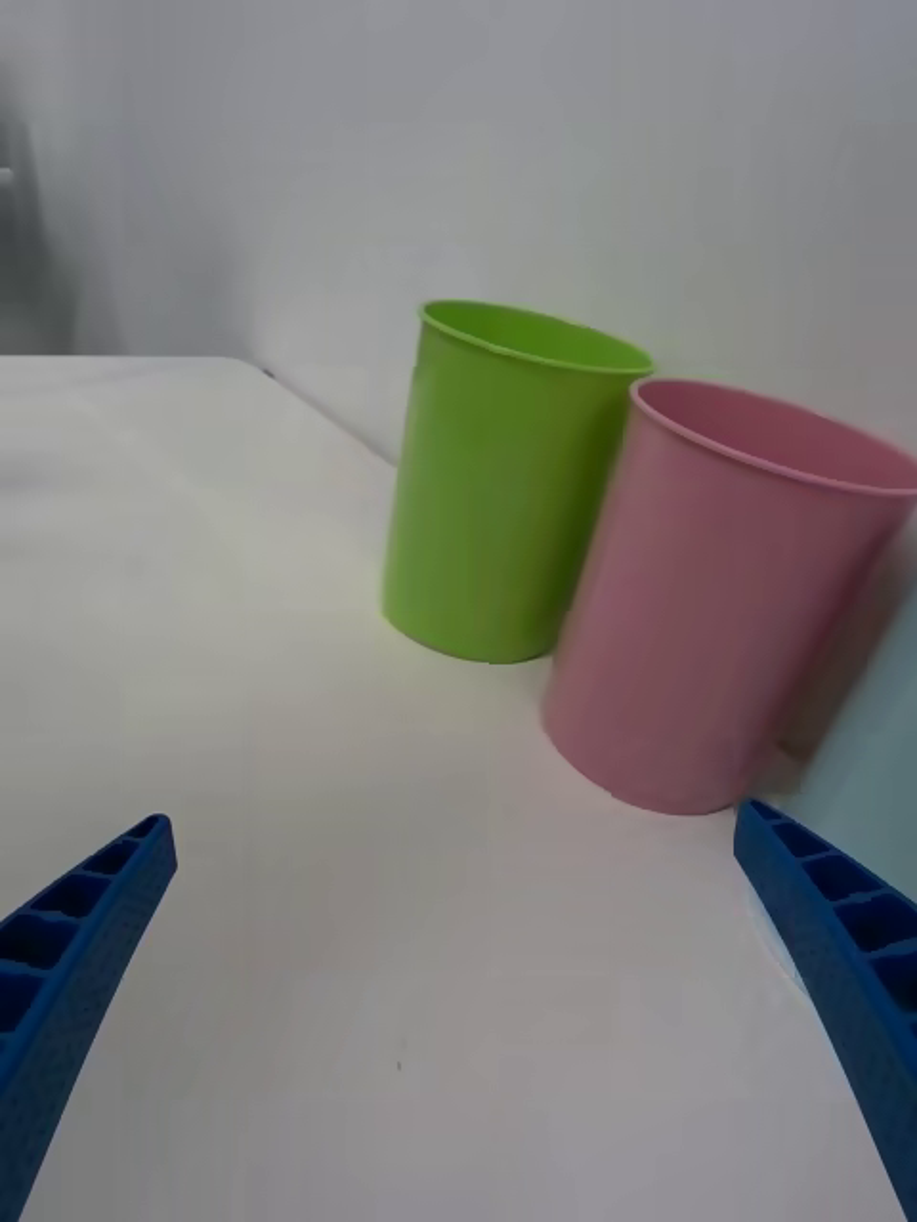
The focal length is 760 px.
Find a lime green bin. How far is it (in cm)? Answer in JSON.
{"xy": [501, 487], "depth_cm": 48.0}
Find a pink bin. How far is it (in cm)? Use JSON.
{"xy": [717, 594], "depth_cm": 38.1}
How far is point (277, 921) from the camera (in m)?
0.342
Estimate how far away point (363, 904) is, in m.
0.360
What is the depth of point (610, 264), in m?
0.570
